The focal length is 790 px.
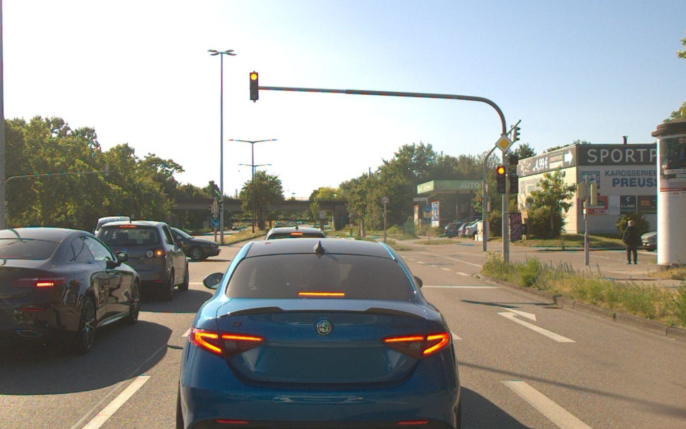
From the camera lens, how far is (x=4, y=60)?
25366mm

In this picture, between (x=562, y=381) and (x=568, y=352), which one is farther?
(x=568, y=352)

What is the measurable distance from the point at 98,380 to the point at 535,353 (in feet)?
17.3

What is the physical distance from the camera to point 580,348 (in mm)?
10629

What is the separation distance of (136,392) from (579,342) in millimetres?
6480

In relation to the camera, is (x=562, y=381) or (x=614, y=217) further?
(x=614, y=217)

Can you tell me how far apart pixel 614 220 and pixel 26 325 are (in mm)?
52895

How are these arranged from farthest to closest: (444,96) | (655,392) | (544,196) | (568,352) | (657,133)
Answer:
(544,196), (444,96), (657,133), (568,352), (655,392)

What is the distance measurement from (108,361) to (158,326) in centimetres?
323

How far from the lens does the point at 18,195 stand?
226 feet

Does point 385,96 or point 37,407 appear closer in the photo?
point 37,407

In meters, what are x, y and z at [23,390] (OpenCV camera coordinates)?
(-2.98, 1.56, 7.26)

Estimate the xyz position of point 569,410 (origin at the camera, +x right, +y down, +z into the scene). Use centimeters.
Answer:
(194, 160, 680)

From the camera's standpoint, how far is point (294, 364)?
14.9 feet

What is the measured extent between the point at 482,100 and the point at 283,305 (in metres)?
21.2

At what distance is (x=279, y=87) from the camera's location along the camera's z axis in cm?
2467

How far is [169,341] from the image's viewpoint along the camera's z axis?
33.9 ft

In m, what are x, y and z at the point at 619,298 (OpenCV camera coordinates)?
(5.12, 1.48, 14.77)

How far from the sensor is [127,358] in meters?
9.01

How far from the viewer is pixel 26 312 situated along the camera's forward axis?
8.32 metres

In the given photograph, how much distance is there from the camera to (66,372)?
8.08 meters

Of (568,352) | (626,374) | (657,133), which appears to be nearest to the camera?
(626,374)

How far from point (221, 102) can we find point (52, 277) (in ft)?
176
